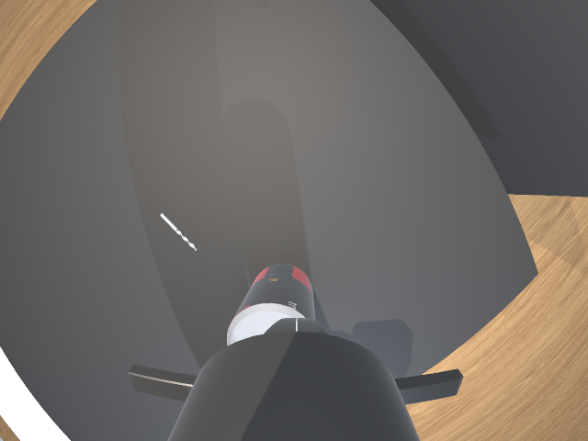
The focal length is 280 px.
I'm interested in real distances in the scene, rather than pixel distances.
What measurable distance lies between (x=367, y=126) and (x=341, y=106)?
35 mm

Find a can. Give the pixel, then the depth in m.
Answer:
(273,301), 0.190 m

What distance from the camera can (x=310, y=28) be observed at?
0.279 m

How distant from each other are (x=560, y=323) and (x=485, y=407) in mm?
599

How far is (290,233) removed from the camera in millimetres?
302

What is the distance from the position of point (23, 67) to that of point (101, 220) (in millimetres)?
1700

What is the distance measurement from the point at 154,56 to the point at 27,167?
0.281m

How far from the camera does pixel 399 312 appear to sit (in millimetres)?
306

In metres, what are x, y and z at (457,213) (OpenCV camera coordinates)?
(0.190, -0.008, 0.293)

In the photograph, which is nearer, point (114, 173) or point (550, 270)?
point (114, 173)

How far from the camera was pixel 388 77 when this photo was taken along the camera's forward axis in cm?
28.2

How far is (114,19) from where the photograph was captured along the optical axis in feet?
0.926

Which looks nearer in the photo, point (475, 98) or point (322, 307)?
point (322, 307)

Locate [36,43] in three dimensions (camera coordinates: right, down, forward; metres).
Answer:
(-1.478, -1.014, 0.912)

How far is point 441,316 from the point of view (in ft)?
1.000

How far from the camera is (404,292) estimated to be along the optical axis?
30.3cm

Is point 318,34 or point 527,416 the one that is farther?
point 527,416

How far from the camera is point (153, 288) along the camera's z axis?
0.313 m
